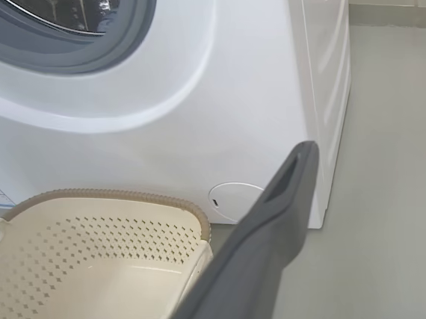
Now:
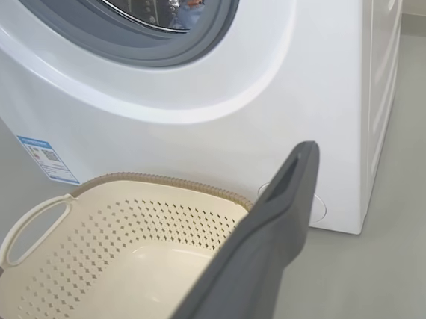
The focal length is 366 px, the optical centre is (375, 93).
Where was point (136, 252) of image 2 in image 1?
[85, 272]
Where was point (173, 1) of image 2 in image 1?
[104, 5]
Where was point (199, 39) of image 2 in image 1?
[121, 39]
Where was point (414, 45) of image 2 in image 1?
[367, 36]
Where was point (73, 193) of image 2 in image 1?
[5, 217]
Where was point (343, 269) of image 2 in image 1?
[305, 265]
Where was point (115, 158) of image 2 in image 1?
[51, 177]
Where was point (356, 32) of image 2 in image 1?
[282, 15]
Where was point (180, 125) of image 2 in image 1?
[114, 134]
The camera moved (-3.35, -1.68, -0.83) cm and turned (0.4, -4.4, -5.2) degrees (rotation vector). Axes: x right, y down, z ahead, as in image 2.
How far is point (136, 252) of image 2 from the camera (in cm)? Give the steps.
Match in image 1: (85, 272)
Lens distortion: too large to triangulate
Depth ≈ 54.6 cm
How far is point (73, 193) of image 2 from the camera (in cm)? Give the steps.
Match in image 1: (5, 217)
Lens distortion: too large to triangulate
Depth ≈ 47.1 cm
